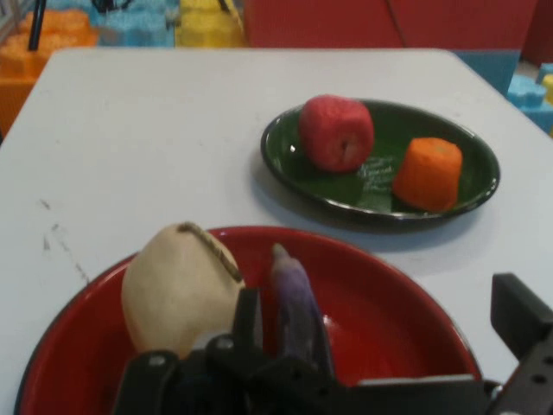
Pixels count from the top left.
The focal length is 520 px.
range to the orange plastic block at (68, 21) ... 98.8 centimetres
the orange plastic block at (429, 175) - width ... 5.2 centimetres
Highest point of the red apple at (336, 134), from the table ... 6.5 centimetres
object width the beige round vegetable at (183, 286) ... 6.6 centimetres
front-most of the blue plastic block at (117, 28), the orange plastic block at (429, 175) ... the orange plastic block
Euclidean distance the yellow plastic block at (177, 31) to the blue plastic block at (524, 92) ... 81.2 centimetres
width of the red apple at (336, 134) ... 6.9 centimetres
